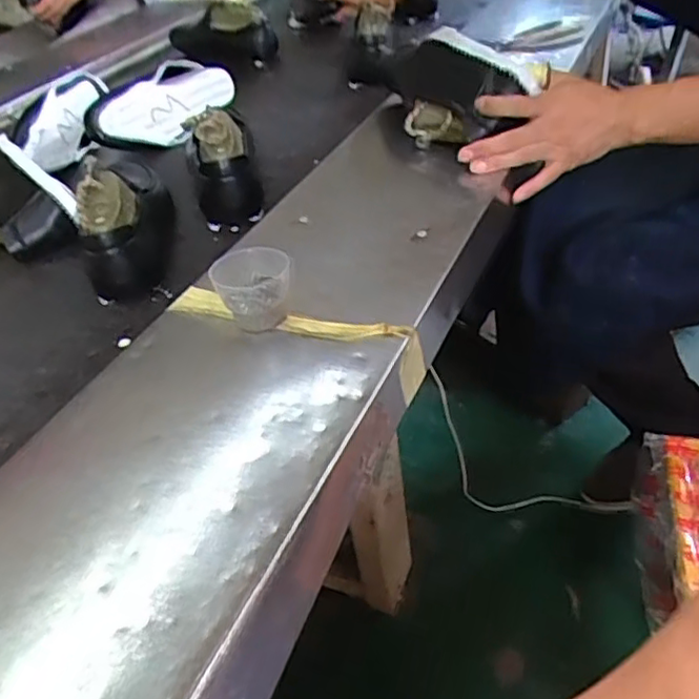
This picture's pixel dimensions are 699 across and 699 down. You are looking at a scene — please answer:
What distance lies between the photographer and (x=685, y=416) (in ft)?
3.615

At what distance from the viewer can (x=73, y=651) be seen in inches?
14.23

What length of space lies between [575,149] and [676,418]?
589 mm

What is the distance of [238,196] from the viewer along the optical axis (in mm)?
754

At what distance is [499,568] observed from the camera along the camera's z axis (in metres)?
1.083

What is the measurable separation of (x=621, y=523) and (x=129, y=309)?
85.6 centimetres

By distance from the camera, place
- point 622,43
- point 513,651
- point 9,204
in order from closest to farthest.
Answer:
1. point 9,204
2. point 513,651
3. point 622,43

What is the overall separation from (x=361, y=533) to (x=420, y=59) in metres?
0.613

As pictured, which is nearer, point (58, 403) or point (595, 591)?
point (58, 403)

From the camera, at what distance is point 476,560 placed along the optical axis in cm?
109.1

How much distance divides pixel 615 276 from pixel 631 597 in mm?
504

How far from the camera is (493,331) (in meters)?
1.330

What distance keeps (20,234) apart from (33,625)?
0.509 m

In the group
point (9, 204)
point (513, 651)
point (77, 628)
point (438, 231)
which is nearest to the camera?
point (77, 628)

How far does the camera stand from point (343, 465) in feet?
1.452

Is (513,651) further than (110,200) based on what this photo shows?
Yes

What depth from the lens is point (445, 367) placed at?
1442 mm

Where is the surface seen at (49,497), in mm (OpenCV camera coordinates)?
(-196, 97, 439)

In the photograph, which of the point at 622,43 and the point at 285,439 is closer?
the point at 285,439

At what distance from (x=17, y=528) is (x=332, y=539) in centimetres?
19.9

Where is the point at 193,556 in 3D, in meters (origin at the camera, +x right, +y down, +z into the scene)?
(-0.092, 0.123, 0.397)

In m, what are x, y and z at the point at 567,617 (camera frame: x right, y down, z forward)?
(0.329, 0.405, 1.008)

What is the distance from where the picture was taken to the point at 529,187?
71.1 centimetres
